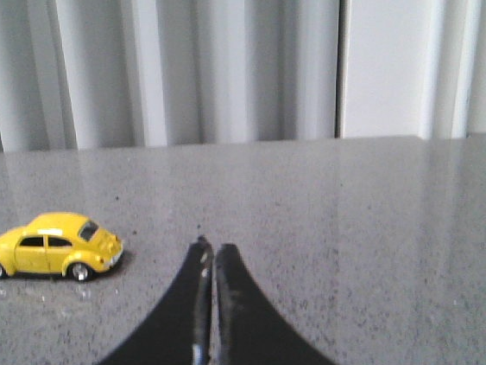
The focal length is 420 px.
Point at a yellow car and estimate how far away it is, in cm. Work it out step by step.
Pixel: (63, 243)
Edge pixels: (51, 273), (52, 213)
Apparent size = sqrt((52 - 51)^2 + (273 - 213)^2) = 60 px
True size ≈ 4.7 cm
Distance from the camera = focal length * true size / apparent size = 420 * 4.7 / 60 = 32.9 cm
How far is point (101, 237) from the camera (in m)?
0.336
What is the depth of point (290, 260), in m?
0.334
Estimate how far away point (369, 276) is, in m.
0.309
